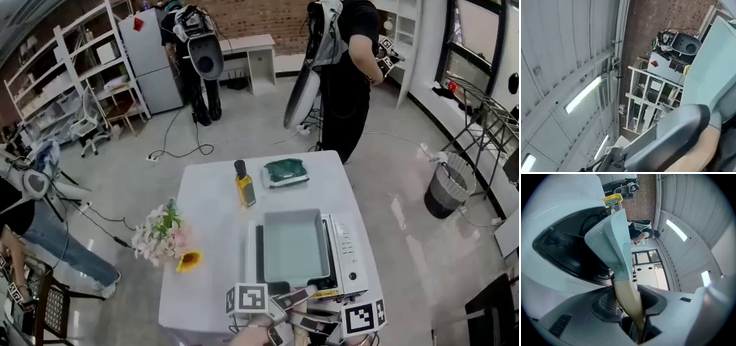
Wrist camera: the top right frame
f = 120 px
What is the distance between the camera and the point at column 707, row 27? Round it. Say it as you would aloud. two hundred sixteen centimetres
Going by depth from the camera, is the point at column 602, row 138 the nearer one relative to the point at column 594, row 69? no
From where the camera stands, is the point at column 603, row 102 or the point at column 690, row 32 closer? the point at column 690, row 32
